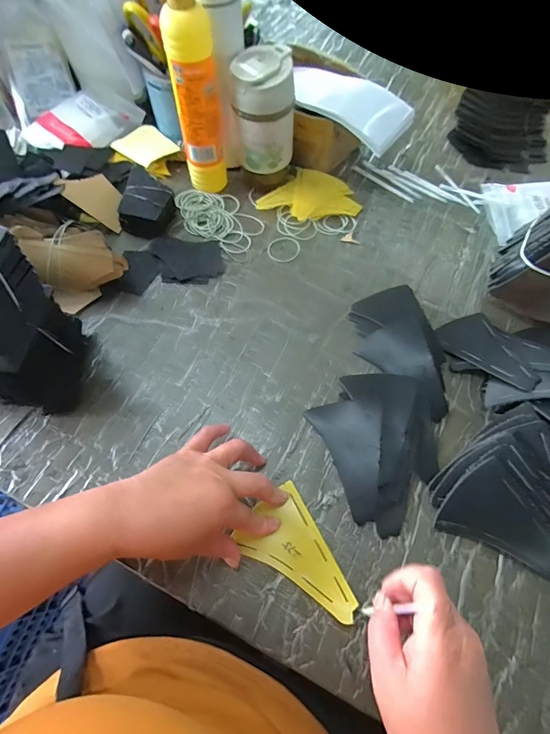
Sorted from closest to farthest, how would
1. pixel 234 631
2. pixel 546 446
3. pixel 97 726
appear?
pixel 97 726 → pixel 234 631 → pixel 546 446

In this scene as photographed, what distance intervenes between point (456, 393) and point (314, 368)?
16.4 cm

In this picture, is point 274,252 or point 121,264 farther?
point 274,252

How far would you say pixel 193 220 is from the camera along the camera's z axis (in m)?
0.54

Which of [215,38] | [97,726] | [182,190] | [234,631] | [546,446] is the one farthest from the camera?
[182,190]

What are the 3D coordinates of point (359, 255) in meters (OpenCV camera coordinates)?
(0.116, -0.154, 0.520)

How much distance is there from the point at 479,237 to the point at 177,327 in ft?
1.43

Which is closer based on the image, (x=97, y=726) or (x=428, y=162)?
(x=97, y=726)

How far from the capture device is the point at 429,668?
22.7cm

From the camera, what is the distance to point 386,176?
58.3 centimetres

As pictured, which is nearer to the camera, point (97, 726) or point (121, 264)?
point (97, 726)

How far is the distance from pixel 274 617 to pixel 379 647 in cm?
10.9

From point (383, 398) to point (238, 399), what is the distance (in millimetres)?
161

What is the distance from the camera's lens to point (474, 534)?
35.6cm

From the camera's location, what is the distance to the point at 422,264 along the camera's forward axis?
515 mm

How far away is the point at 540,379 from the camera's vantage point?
38.5cm

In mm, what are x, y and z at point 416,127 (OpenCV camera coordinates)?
(240, -405, 640)

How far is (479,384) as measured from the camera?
0.44 m

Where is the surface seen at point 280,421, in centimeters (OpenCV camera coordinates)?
(0.6, 6.0, 41.5)

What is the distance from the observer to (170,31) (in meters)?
0.40

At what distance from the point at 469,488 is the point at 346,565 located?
13.8 cm

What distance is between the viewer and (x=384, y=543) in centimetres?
35.9

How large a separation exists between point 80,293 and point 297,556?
0.40 m
